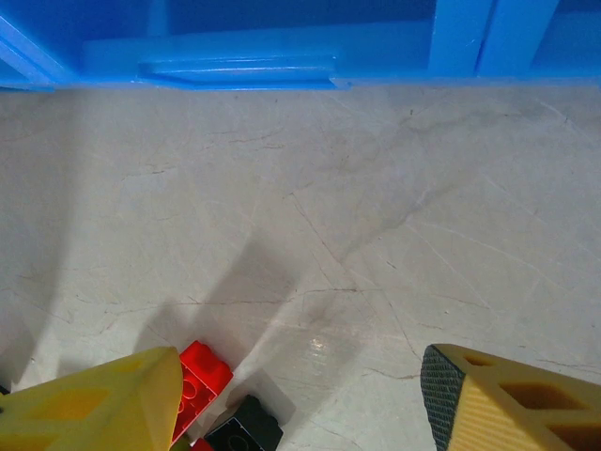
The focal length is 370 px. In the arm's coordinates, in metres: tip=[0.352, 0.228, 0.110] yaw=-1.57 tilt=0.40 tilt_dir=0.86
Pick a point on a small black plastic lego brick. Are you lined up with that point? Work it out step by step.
Small black plastic lego brick: pixel (245, 427)
Going straight down, the gripper lands at: (359, 259)
Error right in the picture ≈ -0.057 m
Error up in the picture ≈ -0.096 m
Picture right, in the arm's axes = (cos(yaw), sin(yaw)) = (cos(-1.57), sin(-1.57)) = (0.001, -1.000)
Picture up, in the arm's axes = (-sin(yaw), cos(yaw)) = (1.000, 0.001)
Move = error right × picture right + error up × picture up = -0.057 × (0.001, -1.000) + (-0.096) × (1.000, 0.001) = (-0.096, 0.057) m
Target = tip + move = (0.352, 0.228) + (-0.096, 0.057) = (0.256, 0.285) m
Length of the move = √((-0.096)² + 0.057²) = 0.112 m
Lined up (within 0.02 m)? 0.112 ≥ 0.02, so no
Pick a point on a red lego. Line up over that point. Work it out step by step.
Red lego: pixel (208, 375)
Going straight down, the gripper lands at: (359, 259)
Error right in the picture ≈ -0.082 m
Error up in the picture ≈ -0.071 m
Picture right, in the arm's axes = (cos(yaw), sin(yaw)) = (cos(-1.57), sin(-1.57)) = (0.001, -1.000)
Picture up, in the arm's axes = (-sin(yaw), cos(yaw)) = (1.000, 0.001)
Move = error right × picture right + error up × picture up = -0.082 × (0.001, -1.000) + (-0.071) × (1.000, 0.001) = (-0.071, 0.082) m
Target = tip + move = (0.352, 0.228) + (-0.071, 0.082) = (0.281, 0.310) m
Length of the move = √((-0.071)² + 0.082²) = 0.108 m
Already lined up (within 0.02 m)? 0.108 ≥ 0.02, so no
